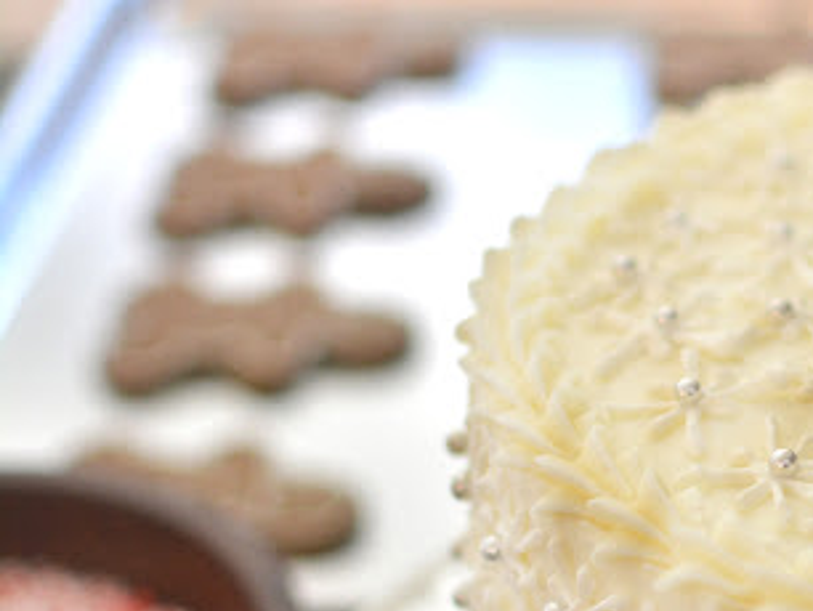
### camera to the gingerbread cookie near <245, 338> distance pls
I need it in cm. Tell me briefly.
About 77.5 cm from the camera.

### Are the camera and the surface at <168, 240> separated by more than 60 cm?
Yes

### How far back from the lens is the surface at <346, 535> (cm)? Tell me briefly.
About 69.8 cm from the camera.

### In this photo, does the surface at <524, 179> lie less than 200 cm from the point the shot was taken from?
Yes

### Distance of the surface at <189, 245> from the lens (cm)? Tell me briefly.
Close to 83.8 cm.

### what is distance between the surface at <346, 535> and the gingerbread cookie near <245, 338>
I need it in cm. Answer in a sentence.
That's roughly 10.8 cm.

